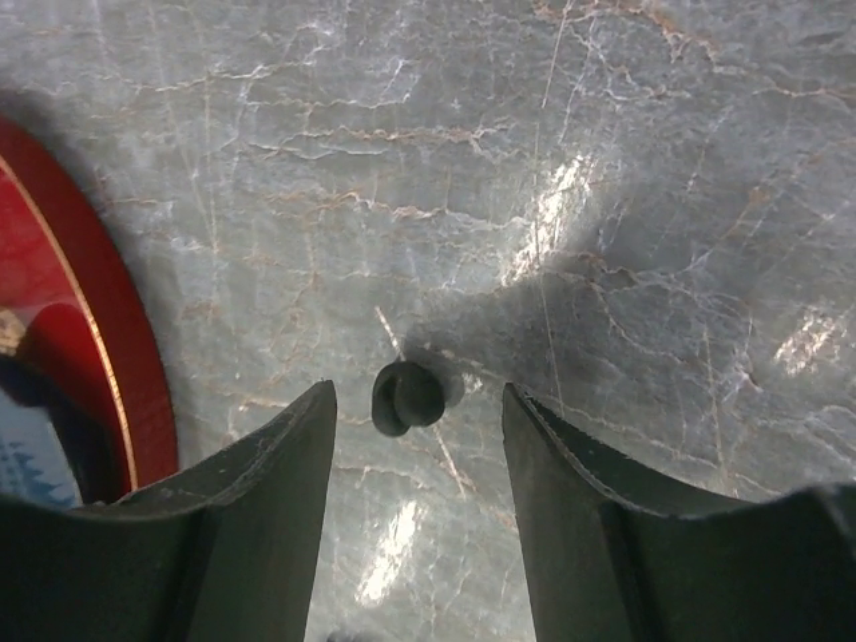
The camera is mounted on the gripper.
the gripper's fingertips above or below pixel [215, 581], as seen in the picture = above
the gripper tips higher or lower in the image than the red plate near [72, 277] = lower
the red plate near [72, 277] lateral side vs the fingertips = left
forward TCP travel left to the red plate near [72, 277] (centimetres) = 7
